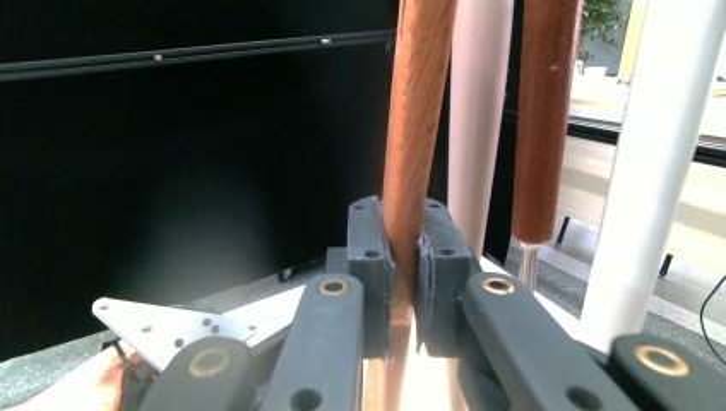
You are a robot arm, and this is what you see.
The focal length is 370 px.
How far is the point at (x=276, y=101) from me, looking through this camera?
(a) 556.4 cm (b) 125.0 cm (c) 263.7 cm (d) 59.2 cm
b

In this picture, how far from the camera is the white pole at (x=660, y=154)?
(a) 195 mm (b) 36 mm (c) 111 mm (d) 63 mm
c

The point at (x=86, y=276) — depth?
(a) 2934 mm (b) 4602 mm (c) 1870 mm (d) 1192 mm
d

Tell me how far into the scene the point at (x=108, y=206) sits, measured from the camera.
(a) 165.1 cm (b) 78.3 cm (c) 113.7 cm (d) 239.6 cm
c

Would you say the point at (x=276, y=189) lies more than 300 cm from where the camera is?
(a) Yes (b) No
b

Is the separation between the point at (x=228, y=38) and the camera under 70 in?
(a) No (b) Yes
b

